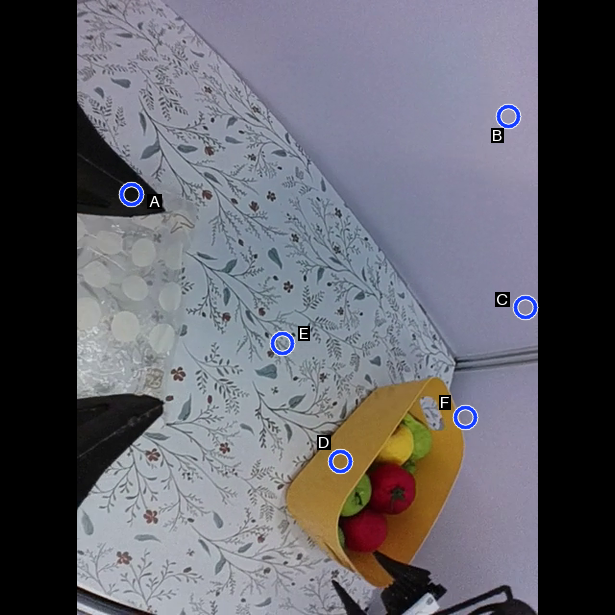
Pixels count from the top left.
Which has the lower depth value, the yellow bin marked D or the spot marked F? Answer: The yellow bin marked D.
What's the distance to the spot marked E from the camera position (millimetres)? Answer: 441 millimeters.
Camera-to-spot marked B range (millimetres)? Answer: 364 millimeters.
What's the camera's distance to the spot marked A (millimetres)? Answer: 74 millimeters.
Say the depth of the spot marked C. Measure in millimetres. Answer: 599 millimeters.
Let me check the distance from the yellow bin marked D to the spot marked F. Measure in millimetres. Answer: 475 millimeters.
